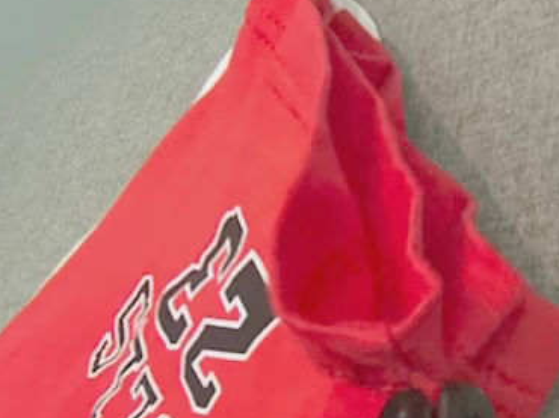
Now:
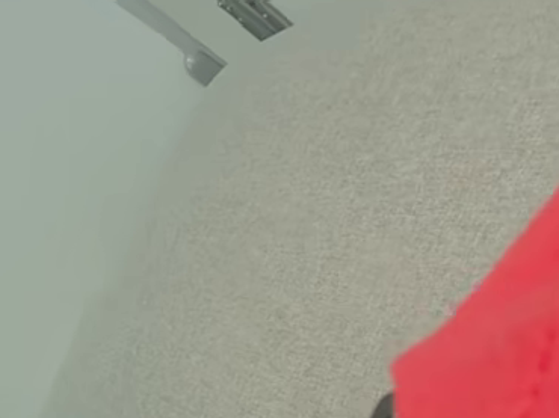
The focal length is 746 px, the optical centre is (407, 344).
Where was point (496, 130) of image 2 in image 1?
[71, 193]
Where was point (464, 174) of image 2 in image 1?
[43, 252]
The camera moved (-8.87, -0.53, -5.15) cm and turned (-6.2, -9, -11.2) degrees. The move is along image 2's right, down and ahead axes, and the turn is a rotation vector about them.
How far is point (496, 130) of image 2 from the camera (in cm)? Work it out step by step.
Match in image 1: (71, 193)
Lens distortion: small
Corrected for the turn = (71, 193) rotated by (6.2, 9, 11.2) degrees = (237, 67)
Disparity in x = 237 - 496 = -259 px
Pixels from centre = 237 - 407 = -170 px
Depth = (focal length * move right - pixels from centre * move ahead) / disparity = (746 * (-8.87) - (-170) * (-5.15)) / (-259) = (-6617.02 - 875.5) / (-259) = -7492.52 / (-259) = 28.9 cm
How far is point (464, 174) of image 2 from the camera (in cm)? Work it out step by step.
Match in image 1: (43, 252)
Lens distortion: small
Corrected for the turn = (43, 252) rotated by (6.2, 9, 11.2) degrees = (203, 121)
Disparity in x = 203 - 464 = -261 px
Pixels from centre = 203 - 407 = -204 px
Depth = (focal length * move right - pixels from centre * move ahead) / disparity = (746 * (-8.87) - (-204) * (-5.15)) / (-261) = (-6617.02 - 1050.6) / (-261) = -7667.62 / (-261) = 29.4 cm
